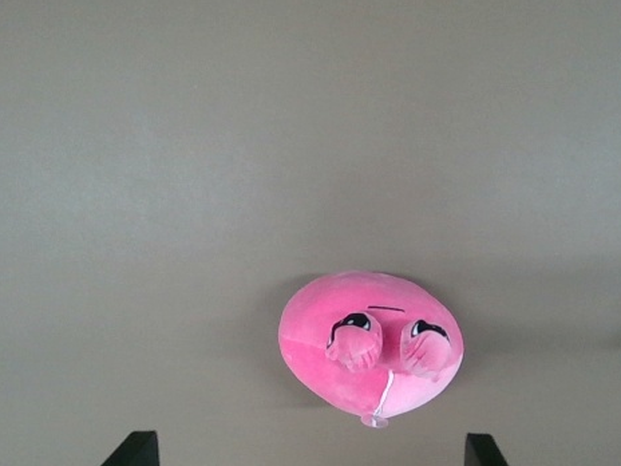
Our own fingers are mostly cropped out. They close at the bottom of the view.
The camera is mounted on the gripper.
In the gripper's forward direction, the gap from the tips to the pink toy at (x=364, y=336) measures 26.4 cm.
